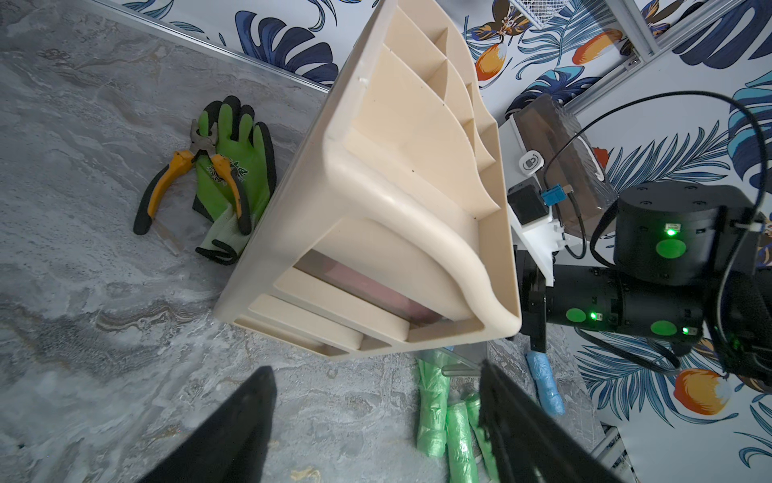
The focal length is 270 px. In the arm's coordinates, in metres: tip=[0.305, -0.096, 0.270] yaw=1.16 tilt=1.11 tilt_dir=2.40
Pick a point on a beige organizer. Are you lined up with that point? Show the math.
Beige organizer: pixel (376, 267)
Where the gripper would land, going straight down: (243, 396)
Error right in the picture: about 0.014 m
Error up in the picture: about 0.053 m
Picture right, in the arm's axes = (cos(yaw), sin(yaw)) = (cos(1.16), sin(1.16)) = (0.399, 0.917)
Picture up, in the arm's axes = (-sin(yaw), cos(yaw)) = (-0.917, 0.399)
Move = error right * picture right + error up * picture up = 0.014 * (0.399, 0.917) + 0.053 * (-0.917, 0.399) = (-0.043, 0.034) m
Goal = tip + move = (0.305, -0.096) + (-0.043, 0.034) = (0.262, -0.062) m
Distance to move = sqrt((-0.043)^2 + 0.034^2) = 0.055 m
Lined up (within 0.02 m)? 0.055 >= 0.02, so no
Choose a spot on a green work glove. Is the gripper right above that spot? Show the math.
Green work glove: pixel (245, 145)
Where the gripper would land, going straight down: (243, 396)
Error right in the picture: about -0.068 m
Error up in the picture: about 0.284 m
Picture right, in the arm's axes = (cos(yaw), sin(yaw)) = (cos(1.16), sin(1.16)) = (0.399, 0.917)
Picture up, in the arm's axes = (-sin(yaw), cos(yaw)) = (-0.917, 0.399)
Move = error right * picture right + error up * picture up = -0.068 * (0.399, 0.917) + 0.284 * (-0.917, 0.399) = (-0.288, 0.051) m
Goal = tip + move = (0.305, -0.096) + (-0.288, 0.051) = (0.017, -0.045) m
Distance to move = sqrt((-0.288)^2 + 0.051^2) = 0.292 m
Lined up (within 0.02 m)? 0.292 >= 0.02, so no
